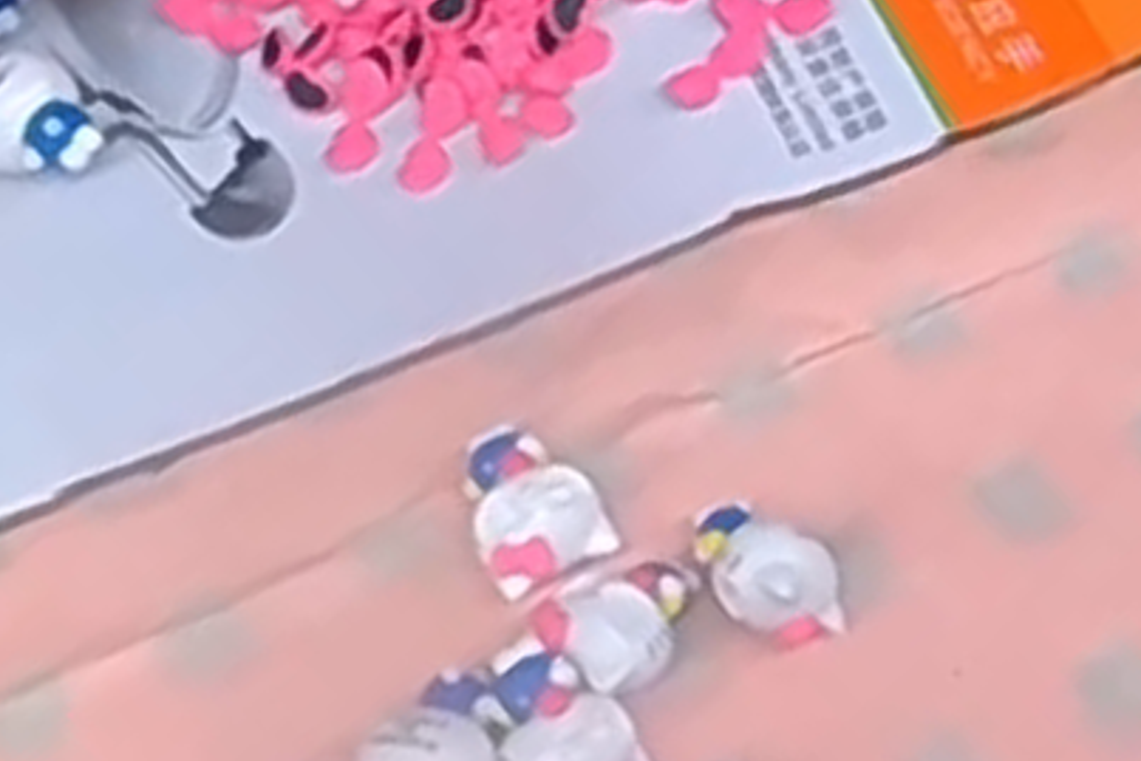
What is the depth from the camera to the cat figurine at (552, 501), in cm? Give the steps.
Opposite edges: (486, 431), (556, 580)
Actual size across the line of sight: about 3.3 cm
Apparent size = sqrt((556 - 486)^2 + (580 - 431)^2) = 165 px
Focal length: about 2100 px
Distance = focal length * actual size / apparent size = 2100 * 3.3 / 165 = 42.0 cm
